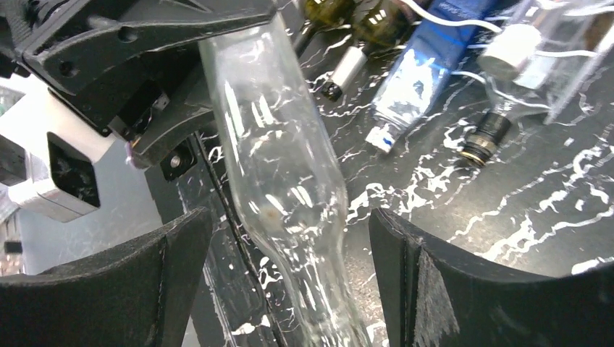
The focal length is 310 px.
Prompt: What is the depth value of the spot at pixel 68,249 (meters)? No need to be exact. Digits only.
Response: 0.63

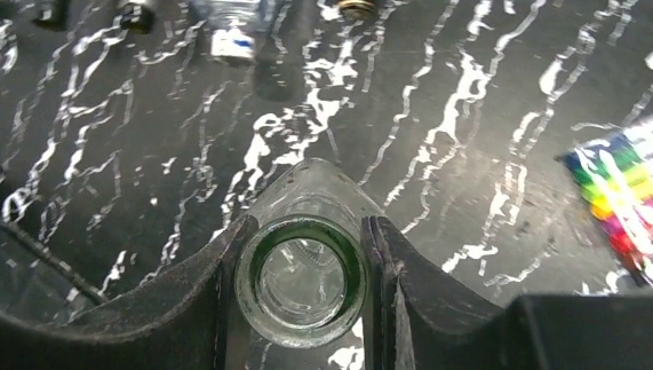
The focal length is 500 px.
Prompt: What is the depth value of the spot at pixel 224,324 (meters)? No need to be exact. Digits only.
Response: 0.10

